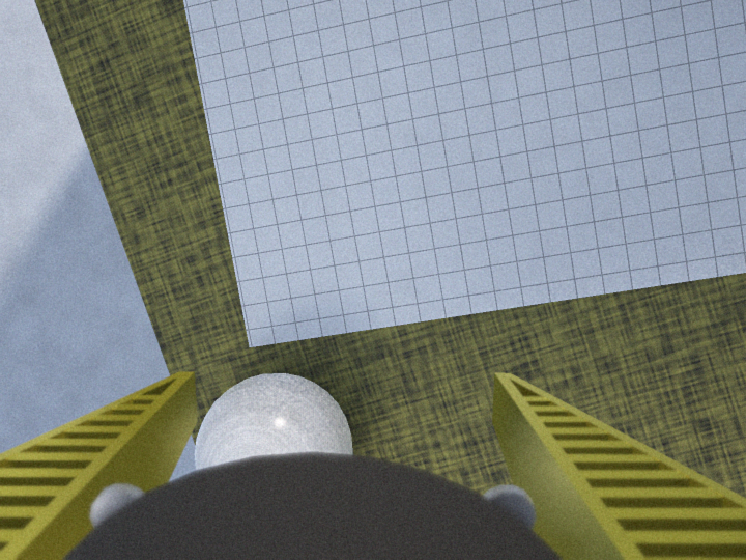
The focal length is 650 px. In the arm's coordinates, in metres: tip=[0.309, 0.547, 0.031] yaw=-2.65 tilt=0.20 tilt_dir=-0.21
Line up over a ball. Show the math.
Ball: at (271, 421)
Where the gripper would land: (402, 313)
Gap right in the image ≈ -0.038 m
Gap up in the image ≈ -0.030 m
Image right, in the arm's axes = (cos(yaw), sin(yaw)) = (cos(-2.65), sin(-2.65)) = (-0.882, -0.472)
Image up, in the arm's axes = (-sin(yaw), cos(yaw)) = (0.472, -0.882)
Move = gap right × image right + gap up × image up = -0.038 × (-0.882, -0.472) + (-0.030) × (0.472, -0.882) = (0.019, 0.044) m
Goal = tip + move = (0.309, 0.547) + (0.019, 0.044) = (0.328, 0.591) m
Distance to move = √(0.019² + 0.044²) = 0.048 m
Lined up to begin with (within 0.02 m)? 0.048 ≥ 0.02, so no
